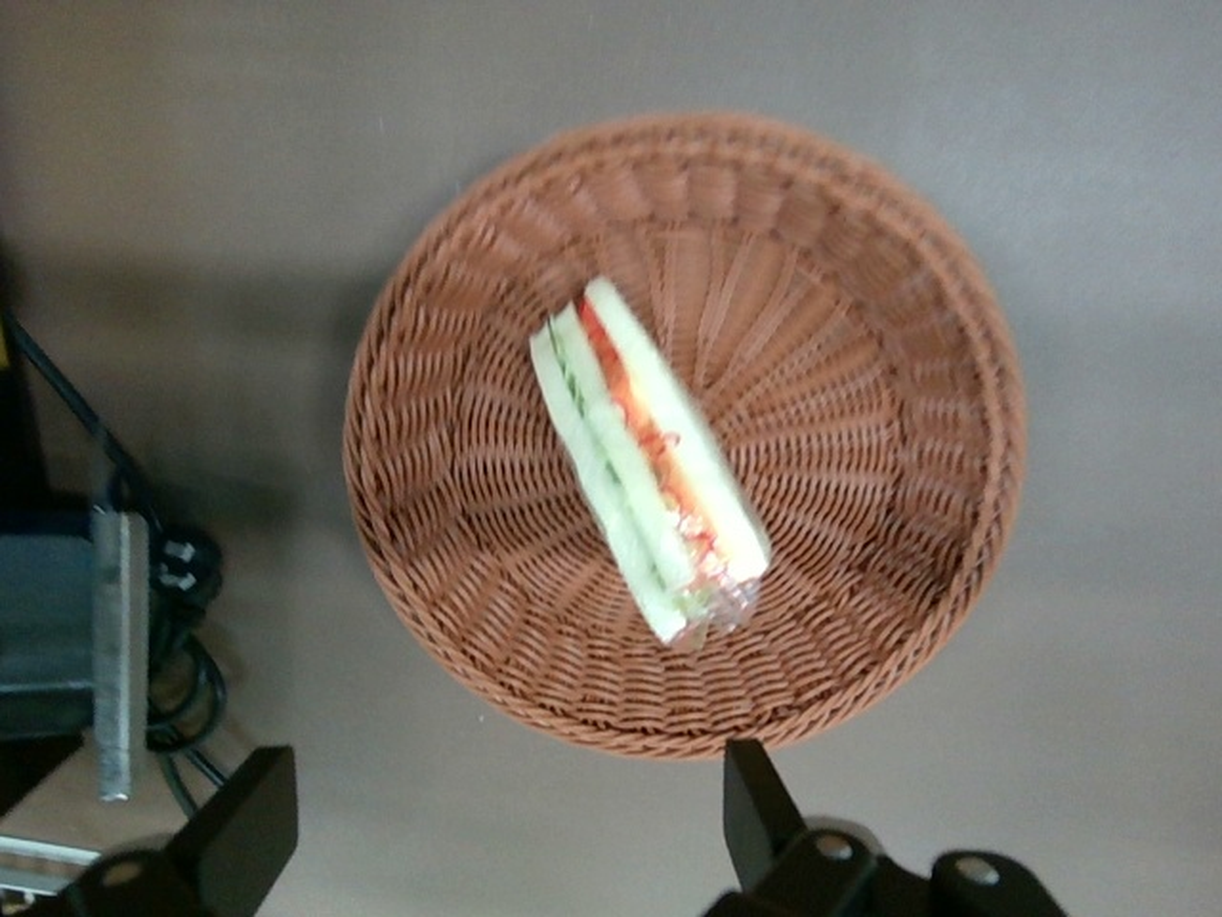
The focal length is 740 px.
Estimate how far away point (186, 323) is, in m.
0.368
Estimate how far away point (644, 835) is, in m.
0.455
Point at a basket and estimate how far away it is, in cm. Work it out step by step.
Position in the image: (825, 316)
Opposite edges: (344, 436), (1022, 436)
Span in pixels = 1022 - 344 = 678 px
Physical span ≈ 28.8 cm
Distance = focal length * physical span / span in pixels = 740 * 28.8 / 678 = 31.4 cm
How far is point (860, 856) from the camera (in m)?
0.099
